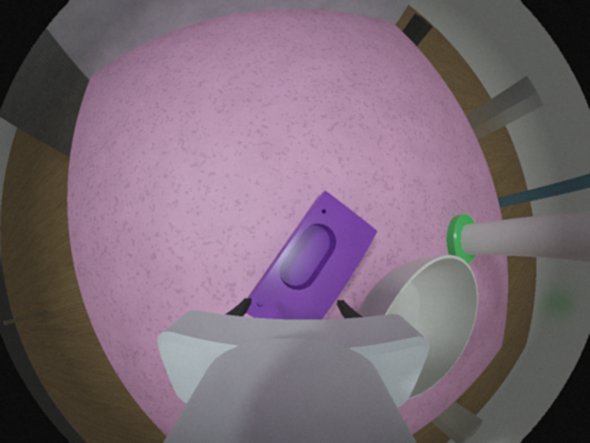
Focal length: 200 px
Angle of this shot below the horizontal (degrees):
80
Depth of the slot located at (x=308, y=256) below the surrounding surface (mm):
22
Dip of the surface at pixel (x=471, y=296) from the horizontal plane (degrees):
88
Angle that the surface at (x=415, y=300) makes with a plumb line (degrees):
88
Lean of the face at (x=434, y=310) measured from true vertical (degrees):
33
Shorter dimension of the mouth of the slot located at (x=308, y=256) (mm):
37
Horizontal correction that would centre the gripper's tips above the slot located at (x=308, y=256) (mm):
36
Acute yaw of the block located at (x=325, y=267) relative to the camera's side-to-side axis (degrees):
55
